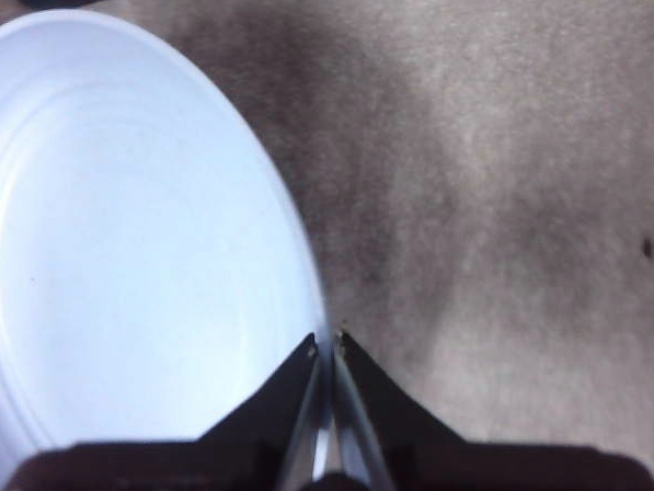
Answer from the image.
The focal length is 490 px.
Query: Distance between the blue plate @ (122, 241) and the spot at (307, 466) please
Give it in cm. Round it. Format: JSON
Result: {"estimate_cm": 12}
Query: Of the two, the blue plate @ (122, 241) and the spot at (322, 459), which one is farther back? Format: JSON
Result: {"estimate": "blue plate @ (122, 241)"}
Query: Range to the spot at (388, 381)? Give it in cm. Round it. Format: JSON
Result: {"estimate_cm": 10}
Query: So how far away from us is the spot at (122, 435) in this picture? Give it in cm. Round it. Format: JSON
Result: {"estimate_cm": 19}
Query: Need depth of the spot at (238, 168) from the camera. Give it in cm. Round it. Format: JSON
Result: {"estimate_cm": 16}
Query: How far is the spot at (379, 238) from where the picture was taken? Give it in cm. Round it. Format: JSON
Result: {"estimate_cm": 18}
